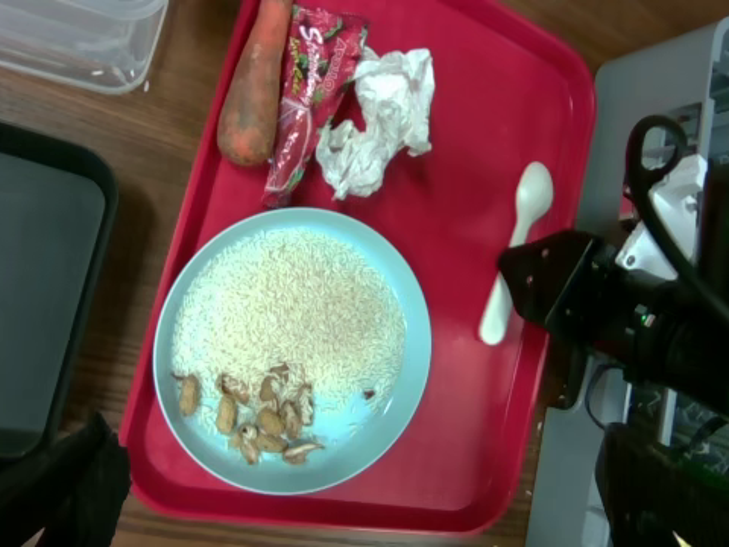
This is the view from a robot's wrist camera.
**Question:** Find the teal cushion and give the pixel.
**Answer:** I can't answer that: there isn't a teal cushion in the photo.

**Question:** In terms of distance from the camera, does the white spoon exceed the point at x=372, y=252? Return a boolean.
**Answer:** True

**Question:** What margin of depth does the point at x=599, y=178 have over the pale blue plate @ x=410, y=365 in m?
**Answer:** About 0.06 m

